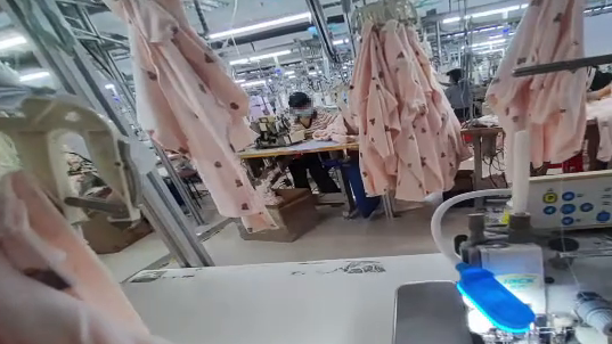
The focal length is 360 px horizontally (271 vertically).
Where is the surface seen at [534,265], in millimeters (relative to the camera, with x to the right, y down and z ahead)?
(169, 89, 227)

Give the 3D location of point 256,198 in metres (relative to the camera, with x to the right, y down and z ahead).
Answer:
(-0.199, 0.162, 1.577)

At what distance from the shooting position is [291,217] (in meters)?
2.351

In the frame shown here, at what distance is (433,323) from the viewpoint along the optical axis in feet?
1.048

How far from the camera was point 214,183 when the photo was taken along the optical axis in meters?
1.503

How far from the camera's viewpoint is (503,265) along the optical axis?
0.235m

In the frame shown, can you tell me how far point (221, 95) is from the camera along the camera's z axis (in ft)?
4.675

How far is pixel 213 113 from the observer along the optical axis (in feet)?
4.518

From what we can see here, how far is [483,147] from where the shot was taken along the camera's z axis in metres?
2.223

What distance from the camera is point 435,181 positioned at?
2.005 meters

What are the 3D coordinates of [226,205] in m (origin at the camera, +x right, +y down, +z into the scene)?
(-0.319, 0.196, 1.555)

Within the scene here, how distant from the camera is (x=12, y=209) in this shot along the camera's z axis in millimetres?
308
